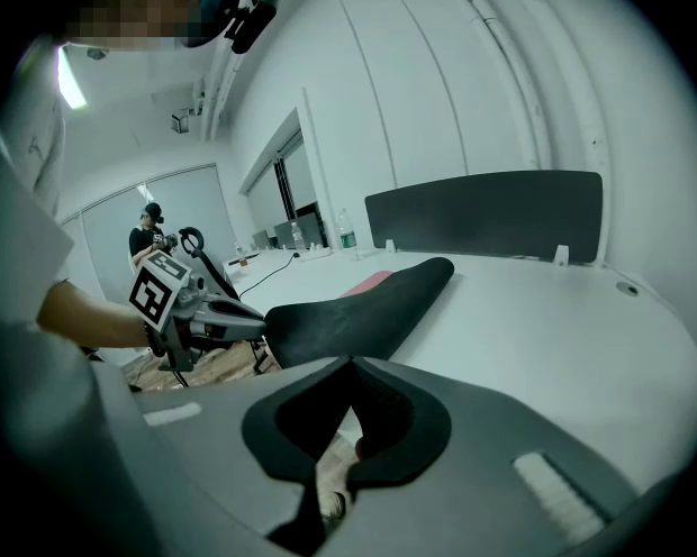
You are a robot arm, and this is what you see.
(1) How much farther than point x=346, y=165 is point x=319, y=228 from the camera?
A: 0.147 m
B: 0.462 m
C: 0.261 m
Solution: C
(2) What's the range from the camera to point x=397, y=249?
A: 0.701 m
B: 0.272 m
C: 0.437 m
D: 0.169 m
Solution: A
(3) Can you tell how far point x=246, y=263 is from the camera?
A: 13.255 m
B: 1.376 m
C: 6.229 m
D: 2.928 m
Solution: B
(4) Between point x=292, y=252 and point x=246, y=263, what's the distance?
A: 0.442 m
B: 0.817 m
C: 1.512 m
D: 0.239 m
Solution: A
